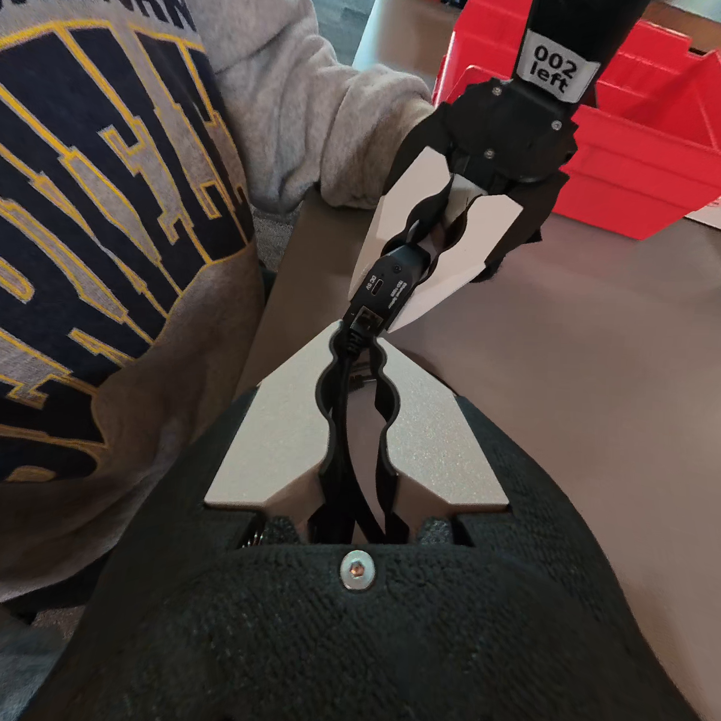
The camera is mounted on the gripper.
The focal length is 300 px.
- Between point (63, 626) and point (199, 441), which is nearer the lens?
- Point (199, 441)
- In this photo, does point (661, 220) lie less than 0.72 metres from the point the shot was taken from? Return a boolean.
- True
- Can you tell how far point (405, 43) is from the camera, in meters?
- 0.441 metres
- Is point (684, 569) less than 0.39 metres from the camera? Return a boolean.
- True
